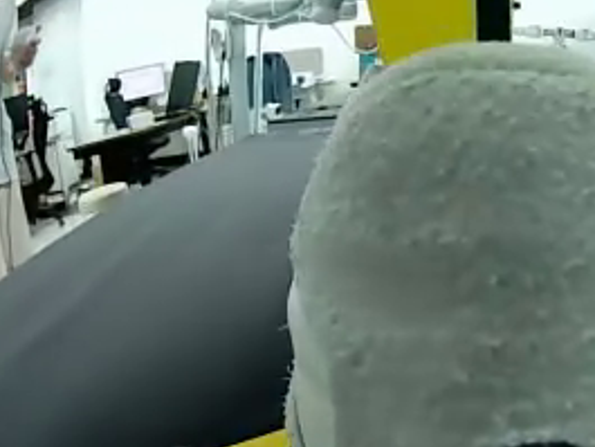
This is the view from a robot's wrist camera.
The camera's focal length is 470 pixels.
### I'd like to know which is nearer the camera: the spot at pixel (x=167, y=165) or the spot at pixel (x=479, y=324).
spot at pixel (x=479, y=324)

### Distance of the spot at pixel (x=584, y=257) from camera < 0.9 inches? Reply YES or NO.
NO

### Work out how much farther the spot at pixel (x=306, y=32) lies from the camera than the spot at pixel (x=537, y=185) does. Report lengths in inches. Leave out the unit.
169.6

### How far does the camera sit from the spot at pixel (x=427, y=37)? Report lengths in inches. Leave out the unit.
3.5

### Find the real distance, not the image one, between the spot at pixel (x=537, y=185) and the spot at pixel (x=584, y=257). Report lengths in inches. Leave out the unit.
0.5

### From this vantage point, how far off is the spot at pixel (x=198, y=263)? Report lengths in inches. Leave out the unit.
12.8

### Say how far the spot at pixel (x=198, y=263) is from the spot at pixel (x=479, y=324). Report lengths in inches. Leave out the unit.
11.1

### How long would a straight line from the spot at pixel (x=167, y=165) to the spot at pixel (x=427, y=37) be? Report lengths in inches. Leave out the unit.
210.5

